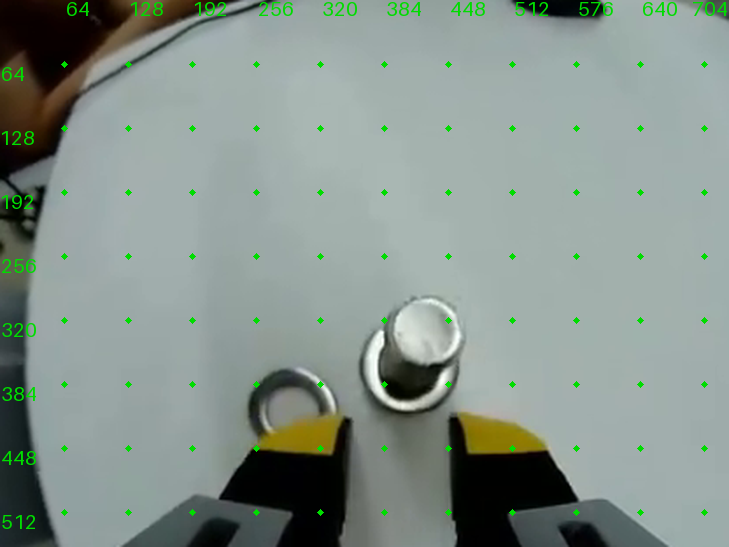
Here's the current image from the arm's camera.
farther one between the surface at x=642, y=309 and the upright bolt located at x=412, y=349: The surface at x=642, y=309.
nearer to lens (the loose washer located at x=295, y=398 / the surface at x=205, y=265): The loose washer located at x=295, y=398.
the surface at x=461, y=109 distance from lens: 199 mm.
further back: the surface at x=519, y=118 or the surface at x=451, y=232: The surface at x=519, y=118.
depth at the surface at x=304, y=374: 144 mm.
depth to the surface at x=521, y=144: 187 mm.
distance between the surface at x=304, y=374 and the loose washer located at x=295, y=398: 11 mm.
